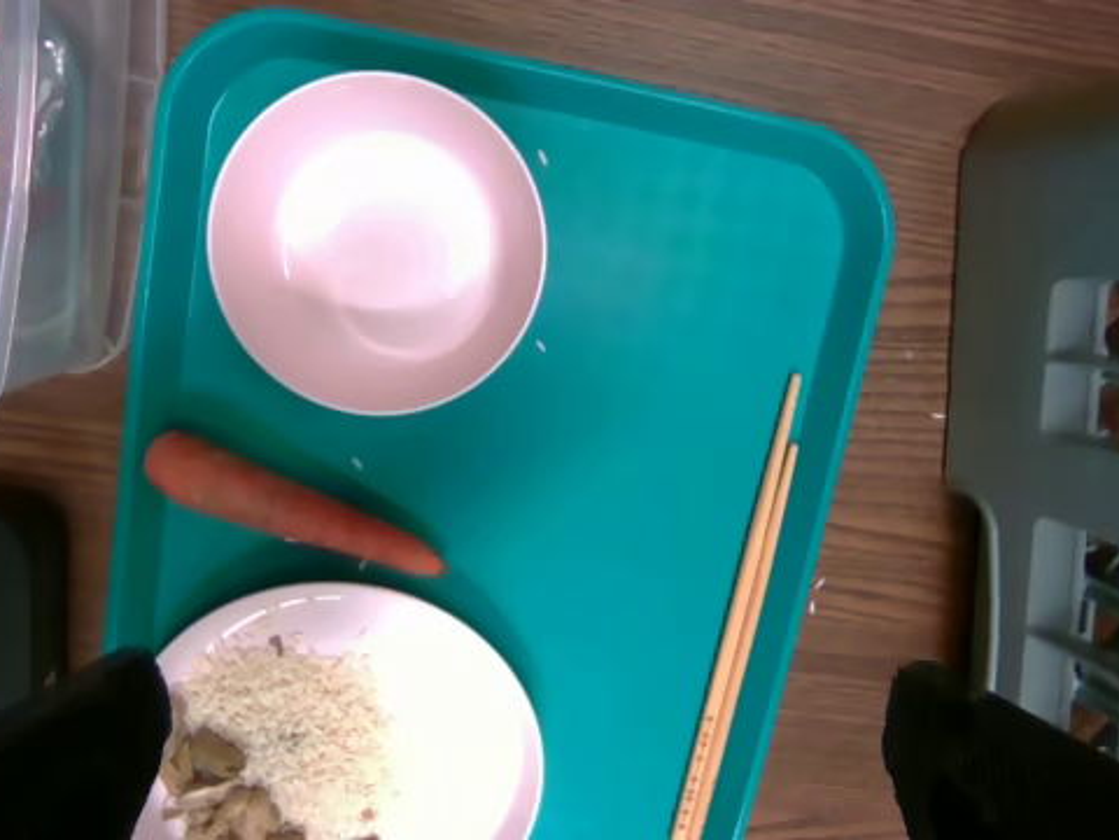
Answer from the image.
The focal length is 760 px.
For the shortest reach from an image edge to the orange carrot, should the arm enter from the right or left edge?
left
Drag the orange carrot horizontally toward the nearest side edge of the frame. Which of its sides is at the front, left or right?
left
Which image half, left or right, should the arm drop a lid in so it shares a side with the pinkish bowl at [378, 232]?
left
